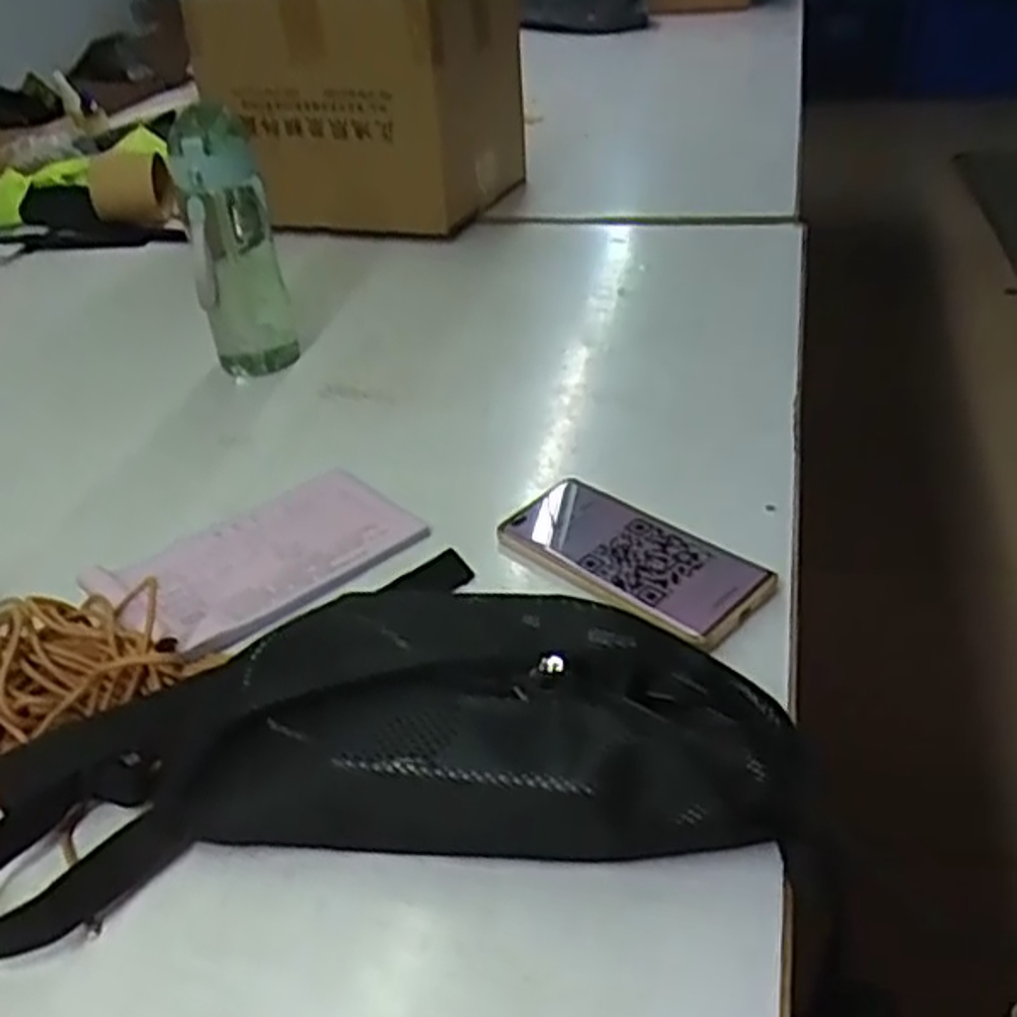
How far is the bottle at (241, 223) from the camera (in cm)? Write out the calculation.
Opposite edges: (198, 103), (262, 375)
Real span across the line of sight ≈ 23.4 cm
Span in the image = √((262 − 198)² + (375 − 103)²) = 279 px
Focal length ≈ 970 px
Depth = focal length × real span ÷ span in the image = 970 × 23.4 ÷ 279 = 81.4 cm
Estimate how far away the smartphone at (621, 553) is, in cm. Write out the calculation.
Opposite edges: (524, 507), (748, 617)
Real span across the line of sight ≈ 15.3 cm
Span in the image = √((748 − 524)² + (617 − 507)²) = 250 px
Depth = focal length × real span ÷ span in the image = 970 × 15.3 ÷ 250 = 59.4 cm
